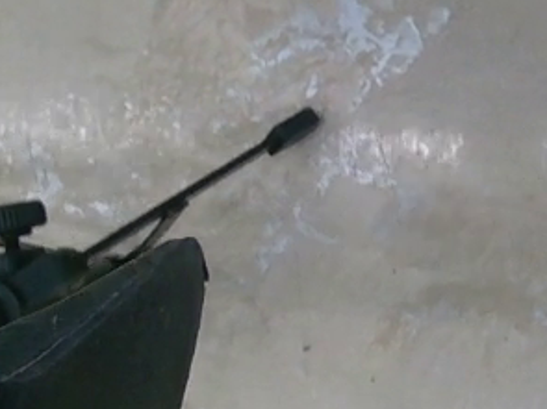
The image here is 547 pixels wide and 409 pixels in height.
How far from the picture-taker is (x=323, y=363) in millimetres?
320

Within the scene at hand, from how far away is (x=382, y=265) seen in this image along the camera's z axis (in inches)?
12.24

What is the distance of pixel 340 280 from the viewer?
1.036 feet

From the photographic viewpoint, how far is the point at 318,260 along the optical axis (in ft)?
1.04

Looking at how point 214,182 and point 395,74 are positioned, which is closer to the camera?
point 395,74

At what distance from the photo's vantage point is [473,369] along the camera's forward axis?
0.30 meters

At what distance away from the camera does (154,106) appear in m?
0.33

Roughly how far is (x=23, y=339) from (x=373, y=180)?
22.0 centimetres

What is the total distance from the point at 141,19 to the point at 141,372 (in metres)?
0.23

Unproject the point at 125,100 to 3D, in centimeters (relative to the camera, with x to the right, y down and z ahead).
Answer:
(-5.8, -4.2, 33.5)

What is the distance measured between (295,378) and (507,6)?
16.6 cm

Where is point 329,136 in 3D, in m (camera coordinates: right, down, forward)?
(0.022, -0.027, 0.313)

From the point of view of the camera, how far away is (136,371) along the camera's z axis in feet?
0.39

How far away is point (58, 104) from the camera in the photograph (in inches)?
13.49

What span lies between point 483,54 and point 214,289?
0.14 metres

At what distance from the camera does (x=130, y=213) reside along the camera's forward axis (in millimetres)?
337

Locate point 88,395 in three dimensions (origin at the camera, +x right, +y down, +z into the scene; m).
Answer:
(-0.021, 0.023, 0.102)

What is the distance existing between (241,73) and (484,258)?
0.390ft

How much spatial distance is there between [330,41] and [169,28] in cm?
6.6
